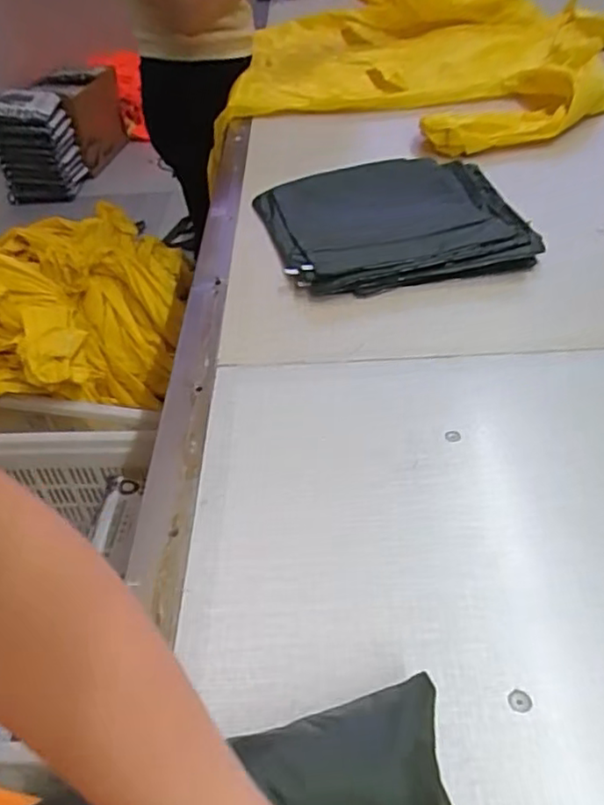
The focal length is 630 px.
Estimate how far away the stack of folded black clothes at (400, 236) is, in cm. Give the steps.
Edge pixels: (253, 199), (544, 251)
Actual size ≈ 42.1 cm
Apparent size = √((544 - 253)² + (251 - 199)²) = 296 px
Distance = focal length · actual size / apparent size = 630 · 42.1 / 296 = 89.6 cm
